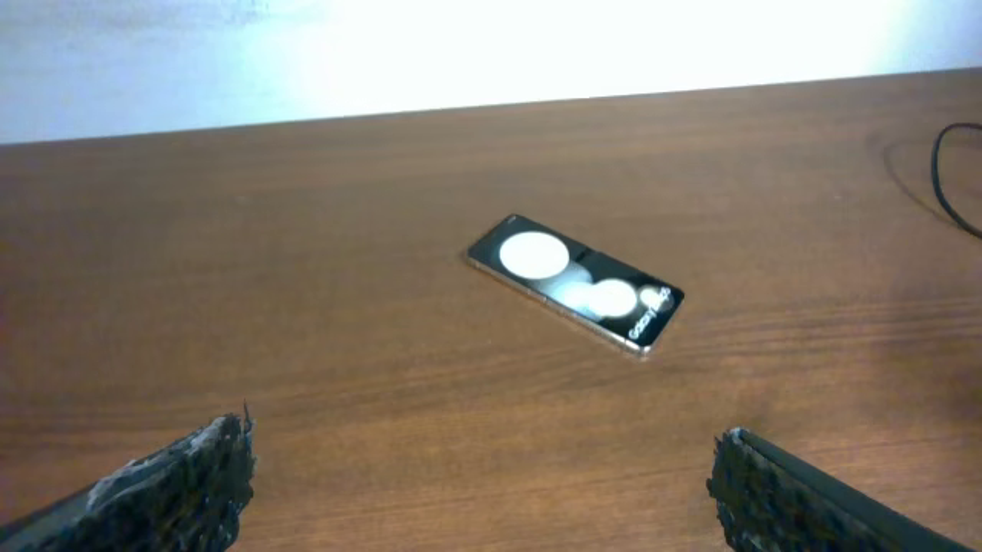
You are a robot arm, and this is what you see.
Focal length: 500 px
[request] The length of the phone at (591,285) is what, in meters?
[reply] About 0.164 m
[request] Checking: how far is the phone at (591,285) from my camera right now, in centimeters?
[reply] About 38.6 cm
